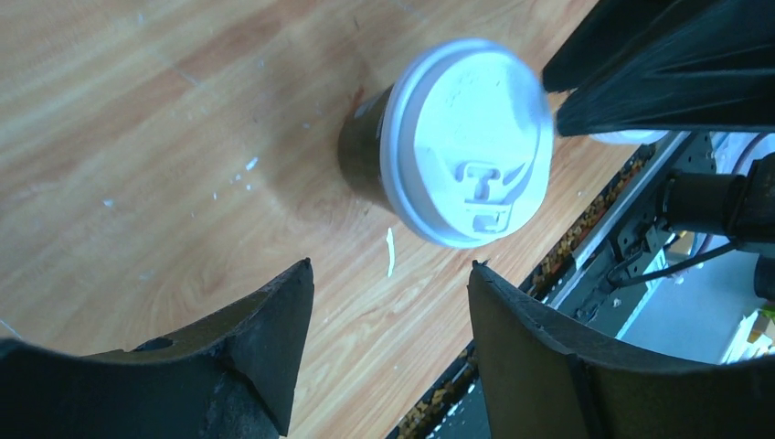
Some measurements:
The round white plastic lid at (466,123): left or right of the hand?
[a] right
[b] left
a
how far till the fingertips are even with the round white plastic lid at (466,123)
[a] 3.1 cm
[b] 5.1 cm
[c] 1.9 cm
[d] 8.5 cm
b
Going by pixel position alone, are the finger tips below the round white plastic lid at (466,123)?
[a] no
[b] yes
b
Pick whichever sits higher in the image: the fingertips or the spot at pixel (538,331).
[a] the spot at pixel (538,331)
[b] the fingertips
b
